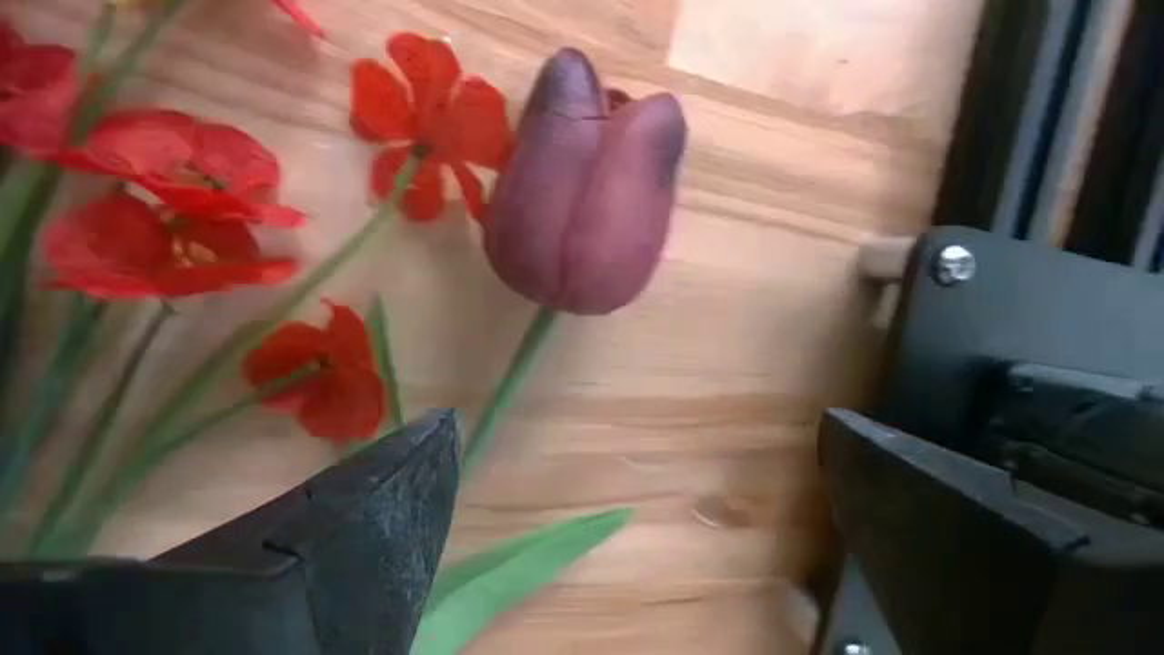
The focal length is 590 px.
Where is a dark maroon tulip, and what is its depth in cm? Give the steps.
Position in the image: (584, 193)
Opposite edges: (511, 159), (668, 217)
Size in pixels = sqrt((668 - 511)^2 + (217 - 159)^2) = 167 px
Real size ≈ 3.3 cm
Depth = focal length * real size / size in pixels = 590 * 3.3 / 167 = 11.7 cm
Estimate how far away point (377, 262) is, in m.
0.131
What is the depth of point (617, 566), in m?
0.161
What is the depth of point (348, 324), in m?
0.129
